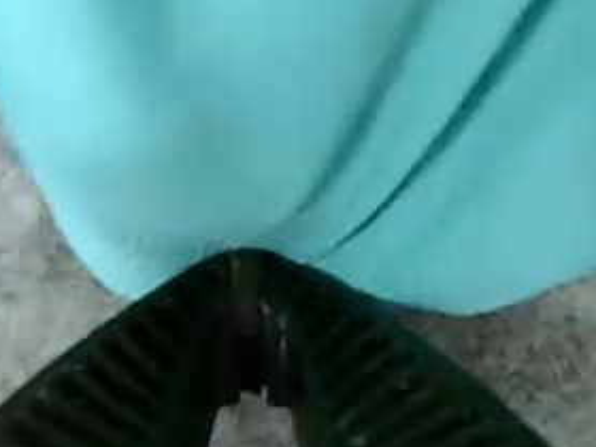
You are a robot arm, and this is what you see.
the surface at <333, 350>/the surface at <499, 313> closer to camera = surface at <333, 350>
the surface at <388, 428> or the surface at <494, 233> in front = surface at <388, 428>
the surface at <39, 124> depth value (mm) = 111
the surface at <216, 13> depth (mm) = 107
